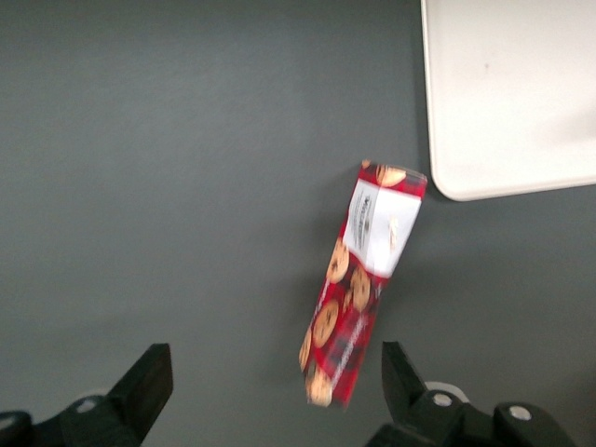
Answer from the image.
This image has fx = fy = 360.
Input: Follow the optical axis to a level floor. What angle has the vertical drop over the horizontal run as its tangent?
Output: 80°.
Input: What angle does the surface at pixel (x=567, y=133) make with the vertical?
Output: 89°.
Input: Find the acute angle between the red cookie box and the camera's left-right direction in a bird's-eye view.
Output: 73°.
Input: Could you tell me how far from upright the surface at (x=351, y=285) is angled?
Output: 13°.
